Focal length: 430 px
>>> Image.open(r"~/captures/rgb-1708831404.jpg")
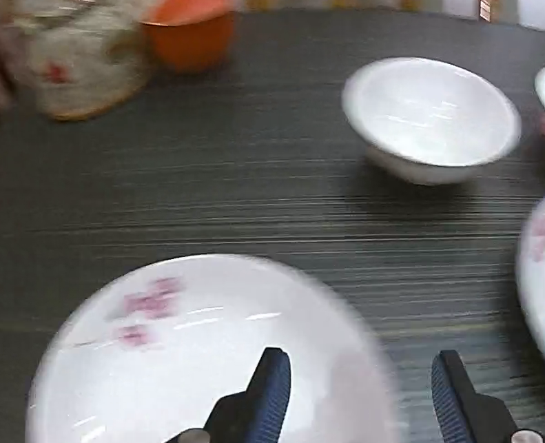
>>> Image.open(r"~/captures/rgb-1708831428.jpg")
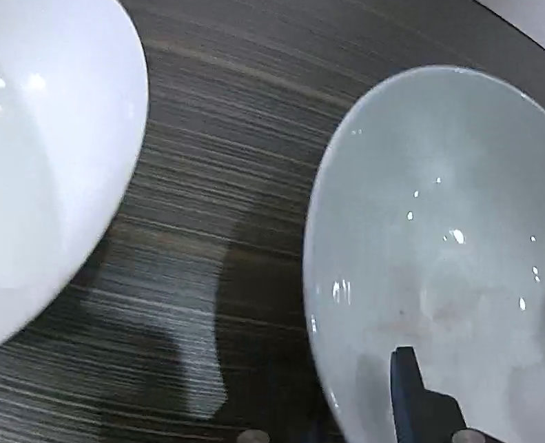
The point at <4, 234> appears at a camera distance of 0.12 m.
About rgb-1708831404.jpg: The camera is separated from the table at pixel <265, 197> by 0.29 m.
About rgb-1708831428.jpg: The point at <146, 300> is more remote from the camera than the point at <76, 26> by 0.03 m.
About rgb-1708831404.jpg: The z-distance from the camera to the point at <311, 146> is 0.31 m.
